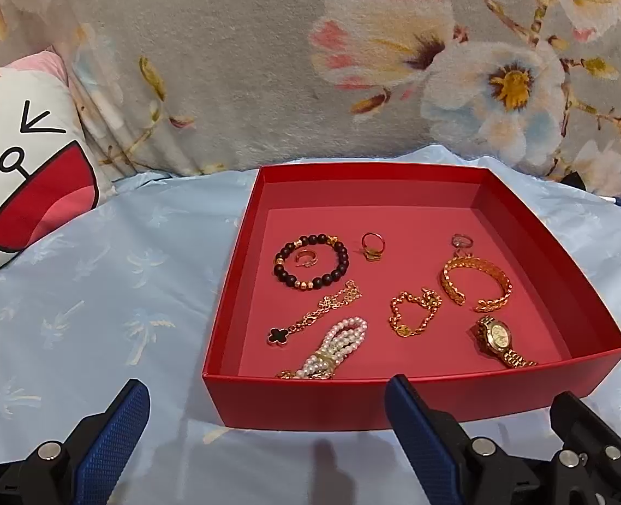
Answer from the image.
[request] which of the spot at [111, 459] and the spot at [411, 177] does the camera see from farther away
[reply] The spot at [411, 177].
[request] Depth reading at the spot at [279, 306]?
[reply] Approx. 23 cm.
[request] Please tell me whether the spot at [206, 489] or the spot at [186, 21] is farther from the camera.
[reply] The spot at [186, 21].
